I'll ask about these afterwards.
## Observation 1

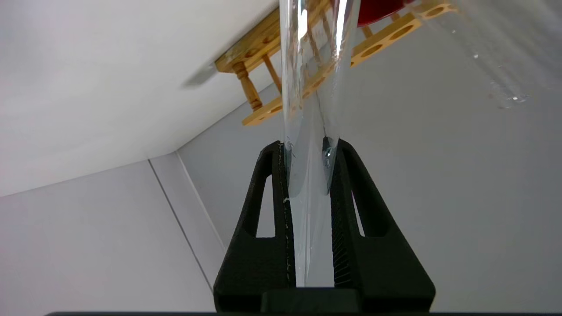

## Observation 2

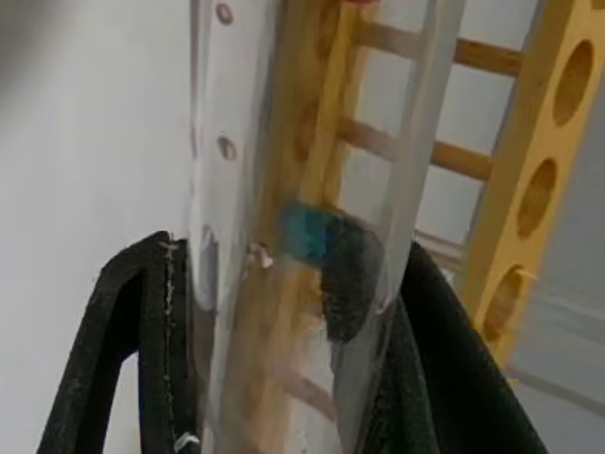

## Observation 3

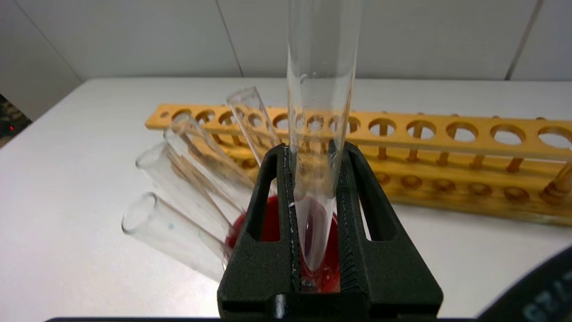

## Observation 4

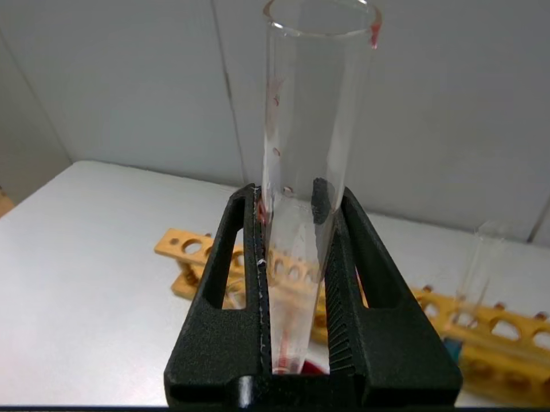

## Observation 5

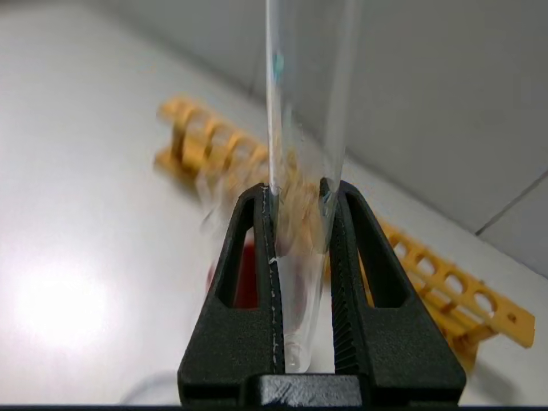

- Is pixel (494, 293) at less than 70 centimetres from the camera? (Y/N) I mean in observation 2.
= Y.
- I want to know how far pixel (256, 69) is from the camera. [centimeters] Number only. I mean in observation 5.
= 56.9
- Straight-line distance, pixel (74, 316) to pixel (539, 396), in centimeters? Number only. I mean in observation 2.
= 28.6
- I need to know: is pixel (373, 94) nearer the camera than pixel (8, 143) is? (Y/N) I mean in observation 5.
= N.
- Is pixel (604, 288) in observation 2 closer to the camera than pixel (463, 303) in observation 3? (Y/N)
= N.
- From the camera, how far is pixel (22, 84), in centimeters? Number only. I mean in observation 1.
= 21.7
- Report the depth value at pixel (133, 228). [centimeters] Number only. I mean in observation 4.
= 56.6
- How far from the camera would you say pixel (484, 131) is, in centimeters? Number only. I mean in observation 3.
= 22.0
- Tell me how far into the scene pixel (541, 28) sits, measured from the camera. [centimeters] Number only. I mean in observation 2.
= 25.1
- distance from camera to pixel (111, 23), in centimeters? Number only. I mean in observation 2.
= 24.2
